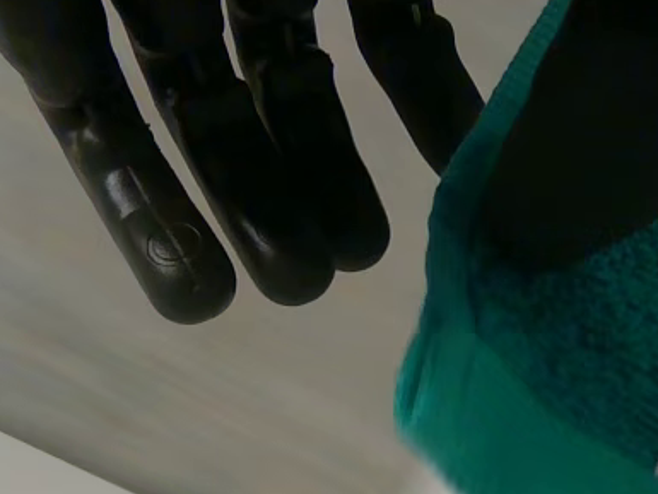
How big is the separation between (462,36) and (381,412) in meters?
0.355

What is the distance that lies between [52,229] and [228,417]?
22.8 cm

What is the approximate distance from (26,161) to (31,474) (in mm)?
262

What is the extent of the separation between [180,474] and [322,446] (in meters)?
0.136

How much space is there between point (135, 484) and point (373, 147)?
1.255 ft

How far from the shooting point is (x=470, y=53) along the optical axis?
0.614 m

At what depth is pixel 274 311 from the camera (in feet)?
2.029

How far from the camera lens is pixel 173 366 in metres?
0.615

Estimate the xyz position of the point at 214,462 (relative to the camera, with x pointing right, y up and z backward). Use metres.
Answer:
(-0.108, -0.205, -0.626)

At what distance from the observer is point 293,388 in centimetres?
62.7

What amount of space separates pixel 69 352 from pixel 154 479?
0.466 ft

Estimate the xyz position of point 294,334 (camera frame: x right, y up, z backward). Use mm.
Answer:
(-31, -82, -622)

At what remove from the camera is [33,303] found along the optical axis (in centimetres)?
60.0

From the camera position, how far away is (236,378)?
0.621 meters

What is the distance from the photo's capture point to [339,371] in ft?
2.063

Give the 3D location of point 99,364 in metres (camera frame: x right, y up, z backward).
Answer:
(-0.206, -0.108, -0.610)

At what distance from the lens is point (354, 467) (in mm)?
638

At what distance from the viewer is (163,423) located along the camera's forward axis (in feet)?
2.031
